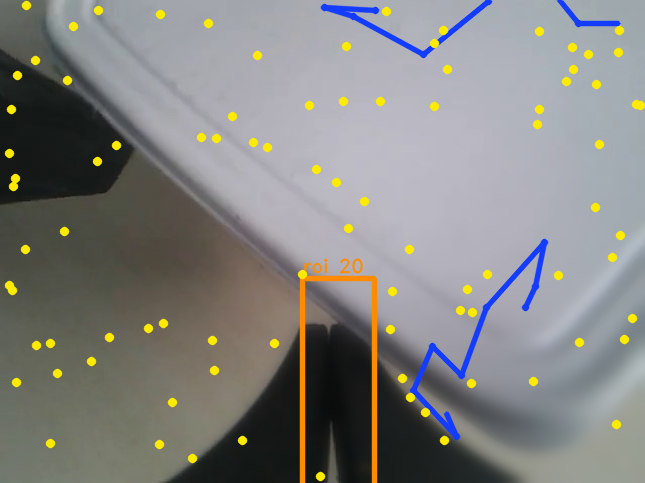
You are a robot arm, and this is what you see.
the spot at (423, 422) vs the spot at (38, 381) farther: The spot at (38, 381)
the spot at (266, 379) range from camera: 16.6cm
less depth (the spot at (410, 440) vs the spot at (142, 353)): The spot at (410, 440)
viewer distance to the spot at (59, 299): 18.2cm
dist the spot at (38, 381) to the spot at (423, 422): 14.9cm
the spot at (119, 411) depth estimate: 16.5cm
